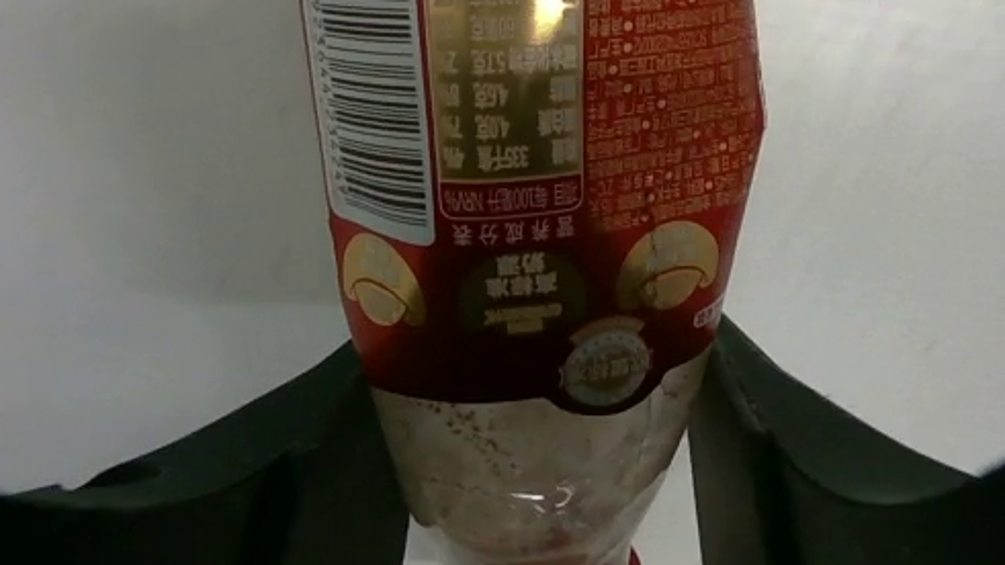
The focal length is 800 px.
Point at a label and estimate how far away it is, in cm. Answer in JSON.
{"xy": [537, 101], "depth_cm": 9.0}
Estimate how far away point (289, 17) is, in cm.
13.7
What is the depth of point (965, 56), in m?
0.146
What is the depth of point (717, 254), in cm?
10.9
